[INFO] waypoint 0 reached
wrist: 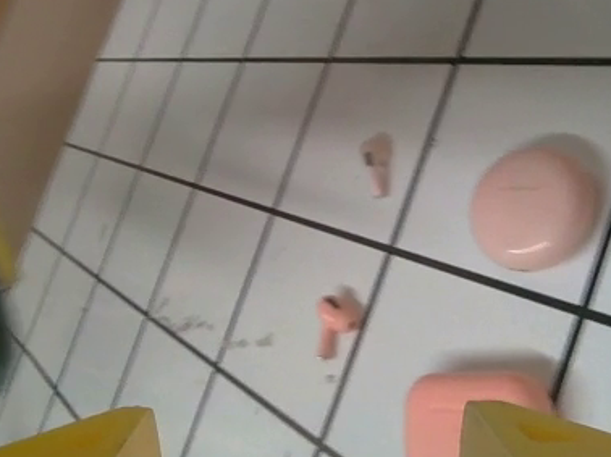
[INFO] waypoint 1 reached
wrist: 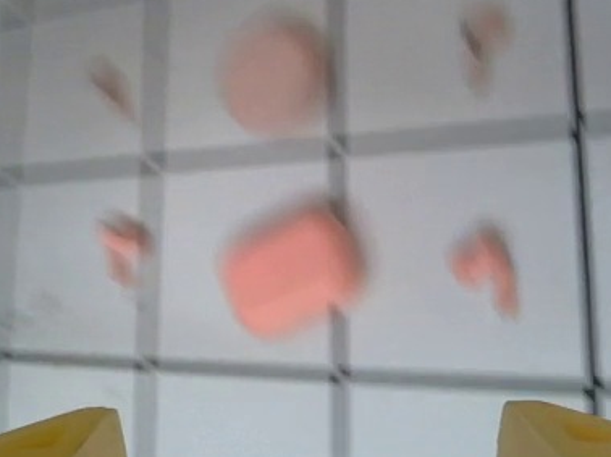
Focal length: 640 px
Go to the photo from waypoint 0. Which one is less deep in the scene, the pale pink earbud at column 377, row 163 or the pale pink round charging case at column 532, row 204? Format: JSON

{"answer": "pale pink round charging case"}

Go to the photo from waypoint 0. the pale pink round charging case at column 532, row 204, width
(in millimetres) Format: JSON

{"answer_mm": 48}

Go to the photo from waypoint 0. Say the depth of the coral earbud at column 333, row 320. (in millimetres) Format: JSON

{"answer_mm": 312}

